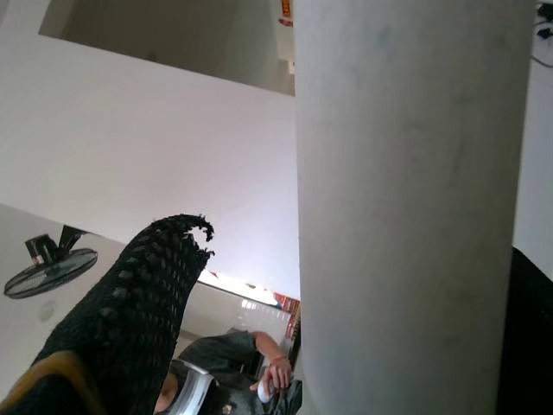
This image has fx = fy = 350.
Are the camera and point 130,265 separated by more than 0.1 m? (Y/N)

N

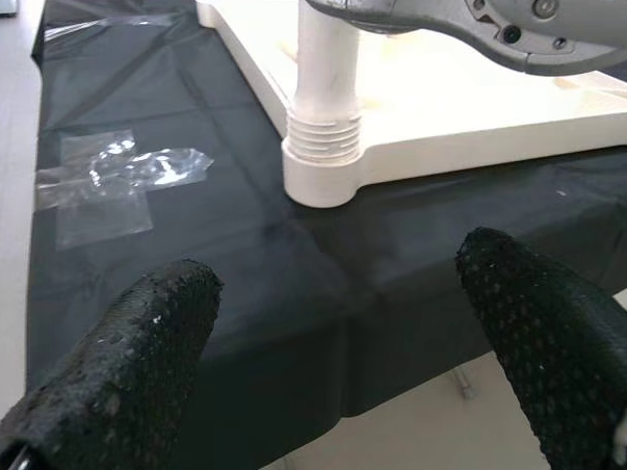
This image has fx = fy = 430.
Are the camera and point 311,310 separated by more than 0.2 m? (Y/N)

Y

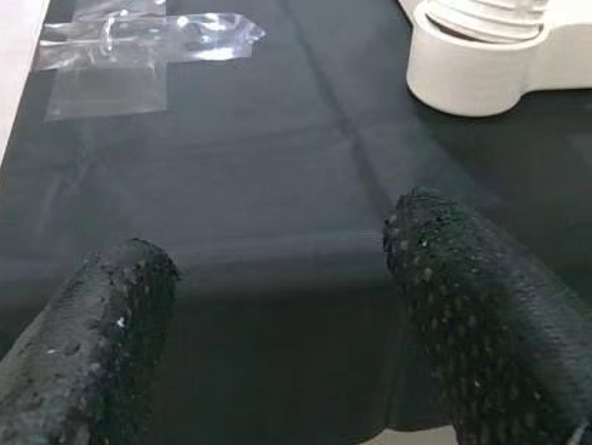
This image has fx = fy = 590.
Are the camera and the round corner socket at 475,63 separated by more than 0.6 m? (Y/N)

N

